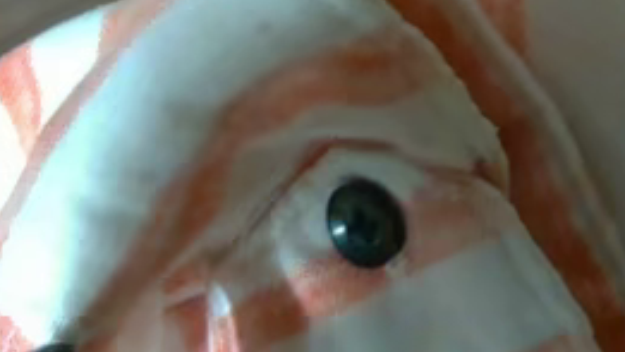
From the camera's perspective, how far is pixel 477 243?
8.8cm

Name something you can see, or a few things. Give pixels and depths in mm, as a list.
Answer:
- dark button [362, 223]: 93 mm

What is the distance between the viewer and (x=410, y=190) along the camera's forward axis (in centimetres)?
9.1

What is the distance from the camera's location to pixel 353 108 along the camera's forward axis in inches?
3.56

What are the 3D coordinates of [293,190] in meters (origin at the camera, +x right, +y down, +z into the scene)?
(-0.002, 0.002, 0.097)

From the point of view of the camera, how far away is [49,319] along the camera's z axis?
0.102 metres

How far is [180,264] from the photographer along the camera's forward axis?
10.3cm

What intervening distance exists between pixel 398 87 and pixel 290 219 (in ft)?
0.071

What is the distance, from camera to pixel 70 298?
0.331ft

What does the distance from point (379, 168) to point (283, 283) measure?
0.064 feet

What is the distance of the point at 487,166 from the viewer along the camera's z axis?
0.290 ft

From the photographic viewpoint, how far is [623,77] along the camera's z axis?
8.6 cm

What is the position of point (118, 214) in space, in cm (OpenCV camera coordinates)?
(-2.2, 0.4, 9.8)
